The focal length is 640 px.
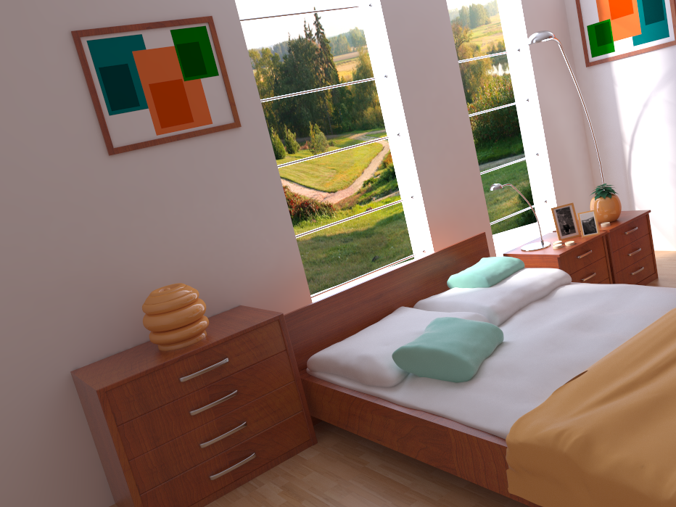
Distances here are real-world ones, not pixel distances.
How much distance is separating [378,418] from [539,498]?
0.75 m

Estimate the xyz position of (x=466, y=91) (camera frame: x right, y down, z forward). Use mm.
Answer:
(1230, -1552, 6167)

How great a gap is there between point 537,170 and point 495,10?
7.75 feet

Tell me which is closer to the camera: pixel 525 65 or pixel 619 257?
pixel 619 257

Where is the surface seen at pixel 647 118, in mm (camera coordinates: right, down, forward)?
(2040, -889, 4259)

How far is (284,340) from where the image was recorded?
2.77 meters

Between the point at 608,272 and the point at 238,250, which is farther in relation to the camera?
the point at 608,272

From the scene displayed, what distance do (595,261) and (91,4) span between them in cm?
282

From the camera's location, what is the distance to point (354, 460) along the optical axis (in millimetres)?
2644

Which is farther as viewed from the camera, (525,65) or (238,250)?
(525,65)

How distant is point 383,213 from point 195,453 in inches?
150

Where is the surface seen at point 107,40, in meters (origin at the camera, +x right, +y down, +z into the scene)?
(-0.97, -0.90, 2.72)

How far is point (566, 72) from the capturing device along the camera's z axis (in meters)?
4.50

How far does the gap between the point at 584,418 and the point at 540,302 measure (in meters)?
1.22

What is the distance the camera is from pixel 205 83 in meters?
2.97

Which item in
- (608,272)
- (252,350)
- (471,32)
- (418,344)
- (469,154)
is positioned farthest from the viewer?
(471,32)

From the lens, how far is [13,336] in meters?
2.53

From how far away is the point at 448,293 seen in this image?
3.28 m

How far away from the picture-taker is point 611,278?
11.9 feet

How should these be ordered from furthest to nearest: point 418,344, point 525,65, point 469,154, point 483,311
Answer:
point 525,65 → point 469,154 → point 483,311 → point 418,344

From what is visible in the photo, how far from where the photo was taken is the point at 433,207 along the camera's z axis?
3.81 m

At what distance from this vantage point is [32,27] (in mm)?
2561

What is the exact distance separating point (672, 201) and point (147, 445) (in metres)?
3.64
